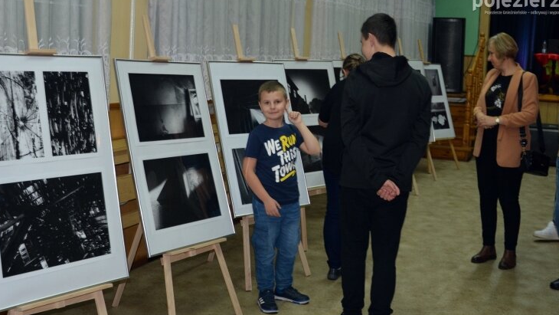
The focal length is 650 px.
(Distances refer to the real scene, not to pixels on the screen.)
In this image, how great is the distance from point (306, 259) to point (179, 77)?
1520mm

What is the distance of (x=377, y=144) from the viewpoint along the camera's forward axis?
9.07ft

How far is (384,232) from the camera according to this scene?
111 inches

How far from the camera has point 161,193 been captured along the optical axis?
3.07 meters

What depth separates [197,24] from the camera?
15.2ft

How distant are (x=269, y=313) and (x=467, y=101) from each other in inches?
233

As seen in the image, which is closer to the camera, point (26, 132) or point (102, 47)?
point (26, 132)

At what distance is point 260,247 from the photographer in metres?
3.37

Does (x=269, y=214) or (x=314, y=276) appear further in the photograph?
(x=314, y=276)

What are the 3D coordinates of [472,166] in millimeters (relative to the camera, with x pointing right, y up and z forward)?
(2482, -118, 8317)

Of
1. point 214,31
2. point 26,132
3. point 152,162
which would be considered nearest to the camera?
point 26,132

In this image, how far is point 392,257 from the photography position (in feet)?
9.40

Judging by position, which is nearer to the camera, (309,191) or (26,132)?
(26,132)

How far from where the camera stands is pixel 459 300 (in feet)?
11.9

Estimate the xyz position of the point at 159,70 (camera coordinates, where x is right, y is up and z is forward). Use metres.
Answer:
(-0.60, 0.44, 3.29)

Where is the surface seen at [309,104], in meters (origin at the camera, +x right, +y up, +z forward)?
(0.22, 0.38, 4.69)

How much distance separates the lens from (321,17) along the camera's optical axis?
21.2 ft

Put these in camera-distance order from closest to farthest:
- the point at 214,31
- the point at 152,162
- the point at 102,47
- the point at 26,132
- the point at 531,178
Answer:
the point at 26,132, the point at 152,162, the point at 102,47, the point at 214,31, the point at 531,178

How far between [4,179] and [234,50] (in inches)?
112

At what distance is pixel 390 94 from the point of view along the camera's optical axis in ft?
8.91

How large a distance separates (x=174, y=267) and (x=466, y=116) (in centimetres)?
548

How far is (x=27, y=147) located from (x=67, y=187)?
22 centimetres

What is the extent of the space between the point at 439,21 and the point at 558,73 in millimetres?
2241
